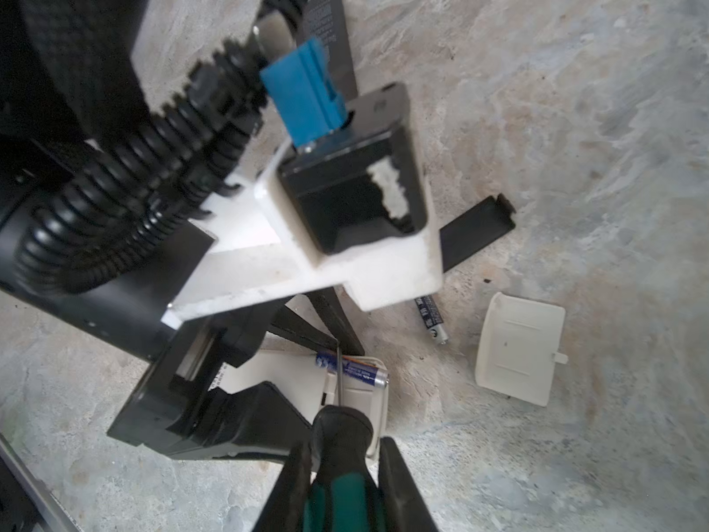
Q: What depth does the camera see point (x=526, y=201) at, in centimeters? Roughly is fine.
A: ~18 centimeters.
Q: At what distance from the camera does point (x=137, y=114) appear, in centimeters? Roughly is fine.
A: ~6 centimeters.
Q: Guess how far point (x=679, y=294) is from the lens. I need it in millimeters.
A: ~151 millimeters.
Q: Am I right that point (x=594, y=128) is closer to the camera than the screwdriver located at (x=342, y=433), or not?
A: No.
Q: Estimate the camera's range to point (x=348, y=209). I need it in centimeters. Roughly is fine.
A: ~7 centimeters.
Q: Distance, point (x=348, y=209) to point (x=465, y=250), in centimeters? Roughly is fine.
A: ~14 centimeters.
